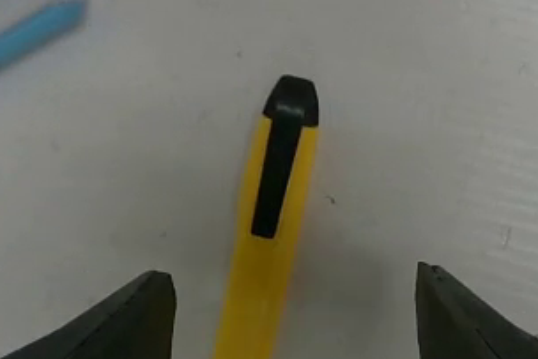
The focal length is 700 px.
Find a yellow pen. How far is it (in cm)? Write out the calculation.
Position in the image: (276, 174)
Opposite edges: (232, 258), (291, 269)
Size in pixels = √((291 - 232)² + (269 - 258)²) = 60 px
Real size ≈ 1.5 cm
Distance from the camera = focal length × real size / size in pixels = 700 × 1.5 / 60 = 17.5 cm
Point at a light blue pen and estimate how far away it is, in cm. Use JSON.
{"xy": [34, 2], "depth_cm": 17.2}
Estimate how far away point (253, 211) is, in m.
0.17
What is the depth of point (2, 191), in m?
0.20
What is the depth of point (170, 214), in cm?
18.7
